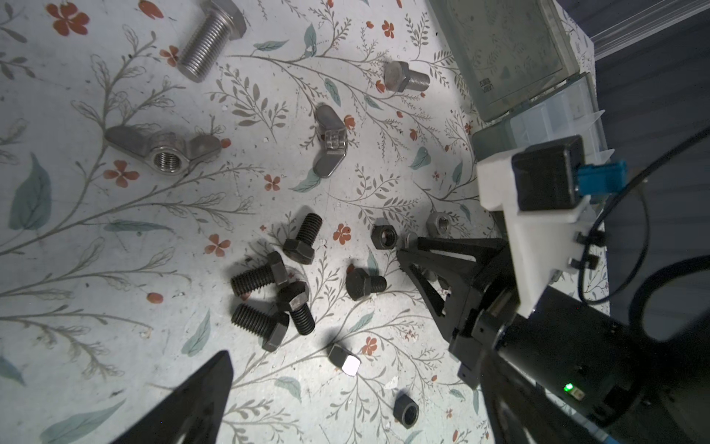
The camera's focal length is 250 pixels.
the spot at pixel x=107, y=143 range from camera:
0.139 m
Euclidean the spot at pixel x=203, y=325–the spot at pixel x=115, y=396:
0.050 m
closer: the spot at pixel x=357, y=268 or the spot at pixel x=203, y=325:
the spot at pixel x=203, y=325
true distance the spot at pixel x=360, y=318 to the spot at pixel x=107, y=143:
0.202 m
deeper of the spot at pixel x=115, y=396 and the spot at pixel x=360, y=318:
the spot at pixel x=360, y=318
